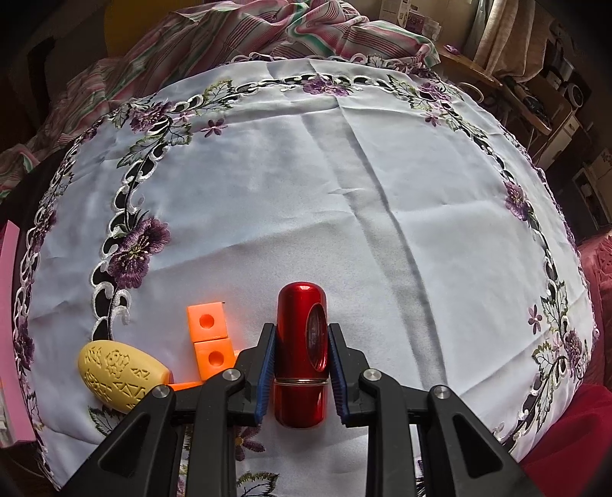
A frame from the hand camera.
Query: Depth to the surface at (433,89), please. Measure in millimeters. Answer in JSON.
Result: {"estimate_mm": 275}
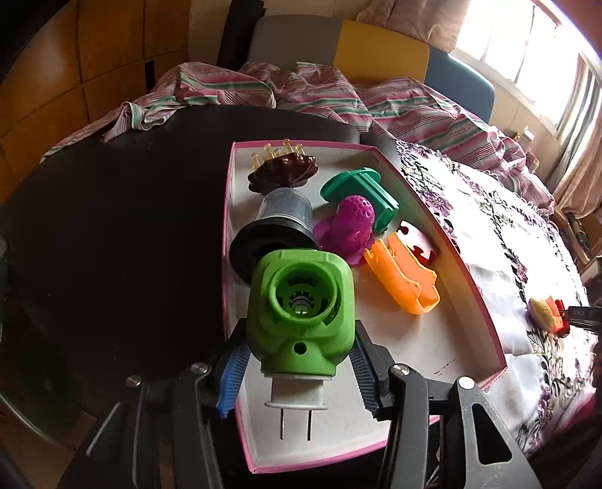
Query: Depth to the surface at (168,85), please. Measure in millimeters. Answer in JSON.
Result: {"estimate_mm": 420}
